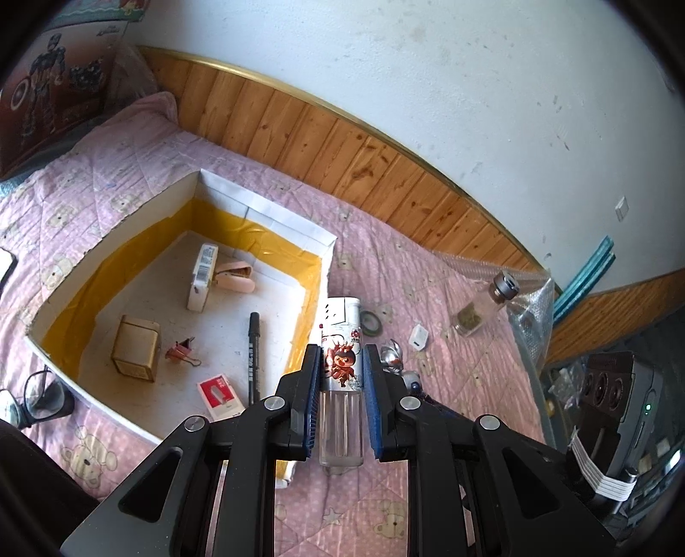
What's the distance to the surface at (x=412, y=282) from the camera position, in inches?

about 24.8 in

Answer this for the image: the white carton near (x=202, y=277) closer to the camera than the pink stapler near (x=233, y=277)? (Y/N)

Y

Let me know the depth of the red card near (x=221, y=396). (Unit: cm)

about 23.9 cm

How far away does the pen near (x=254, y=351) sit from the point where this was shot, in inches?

about 11.8 in

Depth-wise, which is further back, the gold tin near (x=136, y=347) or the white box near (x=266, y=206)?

the white box

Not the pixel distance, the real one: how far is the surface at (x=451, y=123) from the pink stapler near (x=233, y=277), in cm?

about 63.5 cm

